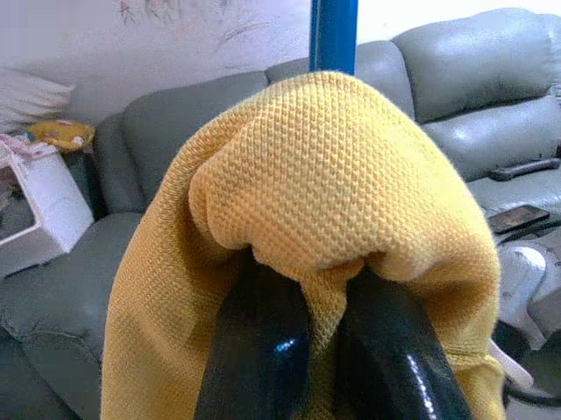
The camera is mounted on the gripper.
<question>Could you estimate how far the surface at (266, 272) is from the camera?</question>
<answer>72 mm</answer>
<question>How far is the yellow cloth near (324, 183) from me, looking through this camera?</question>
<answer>57 mm</answer>
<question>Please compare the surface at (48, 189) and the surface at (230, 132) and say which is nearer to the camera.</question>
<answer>the surface at (230, 132)</answer>
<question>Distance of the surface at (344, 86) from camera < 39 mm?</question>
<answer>no</answer>
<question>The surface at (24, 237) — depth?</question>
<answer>879 mm</answer>
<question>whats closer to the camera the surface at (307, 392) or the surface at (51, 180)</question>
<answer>the surface at (307, 392)</answer>
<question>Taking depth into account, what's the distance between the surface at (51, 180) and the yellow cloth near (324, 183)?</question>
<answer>1156 mm</answer>
